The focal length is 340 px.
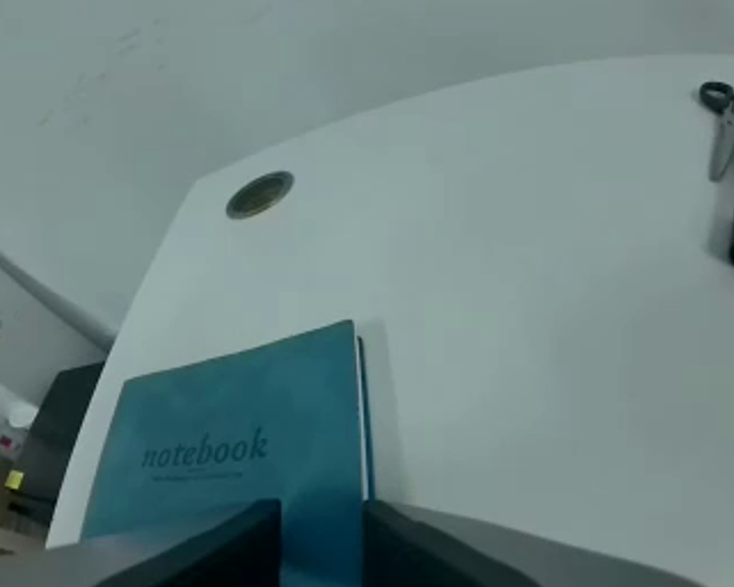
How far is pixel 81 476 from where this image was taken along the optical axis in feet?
0.48

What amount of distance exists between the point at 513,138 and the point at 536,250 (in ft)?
0.40

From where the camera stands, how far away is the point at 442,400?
0.13 metres

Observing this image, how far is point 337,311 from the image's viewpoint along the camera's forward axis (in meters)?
0.17

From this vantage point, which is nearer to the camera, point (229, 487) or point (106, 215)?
point (229, 487)

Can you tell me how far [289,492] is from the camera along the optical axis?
0.11 meters

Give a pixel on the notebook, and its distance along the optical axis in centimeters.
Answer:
(236, 432), 12.6 centimeters

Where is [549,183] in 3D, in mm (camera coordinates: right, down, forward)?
(110, -67, 198)

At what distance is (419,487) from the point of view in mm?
110

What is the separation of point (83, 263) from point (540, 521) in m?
0.97

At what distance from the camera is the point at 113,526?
0.367ft

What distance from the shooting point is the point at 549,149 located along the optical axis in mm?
221

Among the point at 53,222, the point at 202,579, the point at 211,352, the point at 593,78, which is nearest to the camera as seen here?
the point at 202,579

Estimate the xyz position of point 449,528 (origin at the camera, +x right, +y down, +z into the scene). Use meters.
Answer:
(0.023, 0.060, 0.078)

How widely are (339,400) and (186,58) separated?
1.898 ft

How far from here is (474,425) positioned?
4.71 inches

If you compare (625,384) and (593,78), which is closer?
(625,384)

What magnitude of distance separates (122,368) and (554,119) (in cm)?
36.8
